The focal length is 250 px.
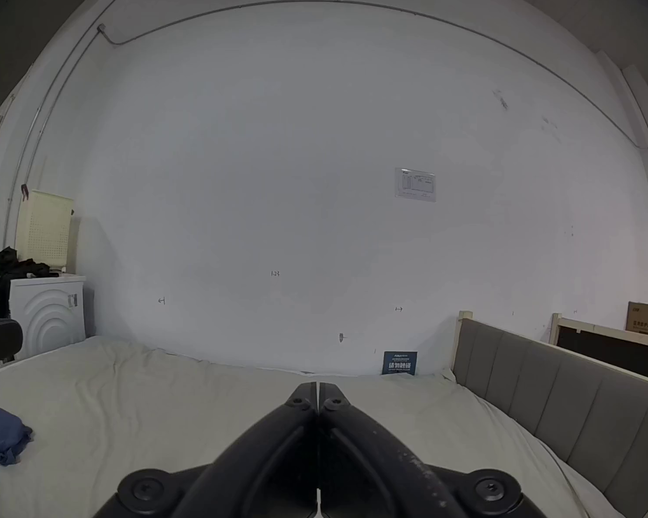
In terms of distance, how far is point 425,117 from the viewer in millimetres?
1227

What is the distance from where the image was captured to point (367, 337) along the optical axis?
1.148 metres

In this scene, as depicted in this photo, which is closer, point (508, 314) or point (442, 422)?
point (442, 422)

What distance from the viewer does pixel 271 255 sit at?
3.858ft

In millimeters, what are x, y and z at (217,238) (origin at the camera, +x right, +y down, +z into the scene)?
(-540, -112, 1182)

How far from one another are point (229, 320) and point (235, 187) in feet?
2.218

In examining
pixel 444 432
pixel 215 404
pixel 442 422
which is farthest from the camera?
pixel 215 404

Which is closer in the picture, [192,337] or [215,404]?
[215,404]

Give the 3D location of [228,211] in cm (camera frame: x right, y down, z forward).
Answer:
(-48.3, -24.5, 119.1)

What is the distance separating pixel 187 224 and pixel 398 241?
1.096m

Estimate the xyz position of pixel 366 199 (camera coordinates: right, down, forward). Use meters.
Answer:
(0.208, -0.298, 1.196)

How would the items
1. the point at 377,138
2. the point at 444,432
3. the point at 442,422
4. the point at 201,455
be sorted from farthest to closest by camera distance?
the point at 377,138, the point at 442,422, the point at 444,432, the point at 201,455

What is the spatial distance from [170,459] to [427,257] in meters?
1.288

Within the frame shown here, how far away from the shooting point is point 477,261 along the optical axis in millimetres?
1177

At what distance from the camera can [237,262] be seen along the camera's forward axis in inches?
46.19

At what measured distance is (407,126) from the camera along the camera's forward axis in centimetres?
122.2

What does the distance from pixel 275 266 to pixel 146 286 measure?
30.52 inches

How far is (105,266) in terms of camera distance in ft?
3.846

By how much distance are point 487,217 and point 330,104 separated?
42.47 inches

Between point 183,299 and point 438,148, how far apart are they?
63.52 inches

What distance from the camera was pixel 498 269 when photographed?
1.173 m

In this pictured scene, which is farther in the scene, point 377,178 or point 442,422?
point 377,178

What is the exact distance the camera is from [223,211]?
3.907ft
